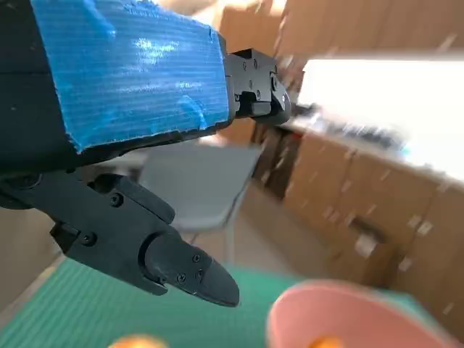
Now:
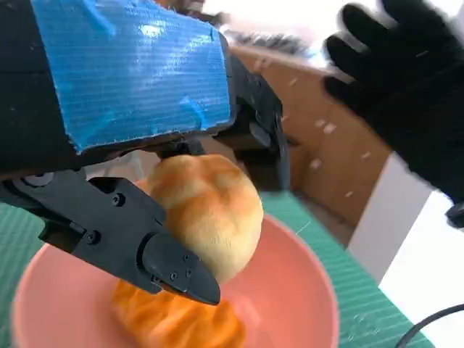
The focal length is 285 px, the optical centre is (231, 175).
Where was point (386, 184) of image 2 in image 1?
out of view
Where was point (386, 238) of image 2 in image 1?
out of view
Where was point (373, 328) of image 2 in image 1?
out of view
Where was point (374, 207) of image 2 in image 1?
out of view
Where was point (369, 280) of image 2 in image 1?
out of view
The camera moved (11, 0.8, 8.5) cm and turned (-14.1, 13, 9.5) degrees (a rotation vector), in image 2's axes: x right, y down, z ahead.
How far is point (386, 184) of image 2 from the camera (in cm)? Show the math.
Match in image 1: out of view, so can't triangulate
Depth by eye ≈ 89.0 cm
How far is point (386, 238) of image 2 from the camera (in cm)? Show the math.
Match in image 1: out of view, so can't triangulate
Depth by eye ≈ 87.7 cm
